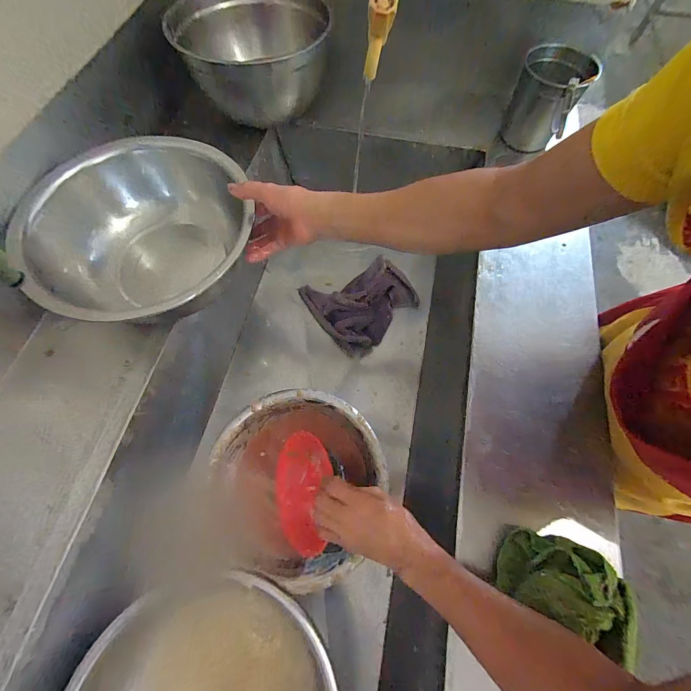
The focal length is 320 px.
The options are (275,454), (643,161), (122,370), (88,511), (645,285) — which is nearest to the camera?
(643,161)

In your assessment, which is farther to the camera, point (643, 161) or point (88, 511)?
point (88, 511)

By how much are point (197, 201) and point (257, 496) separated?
1.766ft

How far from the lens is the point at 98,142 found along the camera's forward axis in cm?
64.6

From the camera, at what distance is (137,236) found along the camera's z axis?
57.9cm

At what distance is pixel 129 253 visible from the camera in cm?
57.9

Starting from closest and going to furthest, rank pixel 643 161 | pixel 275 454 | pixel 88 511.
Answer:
pixel 643 161 < pixel 88 511 < pixel 275 454

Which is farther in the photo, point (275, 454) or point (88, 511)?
point (275, 454)

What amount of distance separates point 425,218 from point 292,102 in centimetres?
47.2

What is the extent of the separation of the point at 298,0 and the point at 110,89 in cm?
41.5

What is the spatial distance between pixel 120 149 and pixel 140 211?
9.5cm

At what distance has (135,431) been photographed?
1.594 ft

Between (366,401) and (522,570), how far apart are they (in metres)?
0.361

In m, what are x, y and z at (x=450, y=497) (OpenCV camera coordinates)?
(0.183, 0.267, 0.554)

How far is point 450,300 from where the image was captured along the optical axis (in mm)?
721

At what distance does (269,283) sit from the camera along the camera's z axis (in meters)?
0.770

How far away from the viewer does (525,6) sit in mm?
647

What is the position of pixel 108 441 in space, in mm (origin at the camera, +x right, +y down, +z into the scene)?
(-349, 141, 464)

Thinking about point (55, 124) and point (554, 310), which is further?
point (55, 124)

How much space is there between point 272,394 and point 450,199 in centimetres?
40.1

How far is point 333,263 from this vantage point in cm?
75.3

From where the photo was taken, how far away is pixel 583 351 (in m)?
0.503

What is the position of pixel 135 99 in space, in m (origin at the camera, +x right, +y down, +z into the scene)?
(-0.419, -0.491, 0.631)
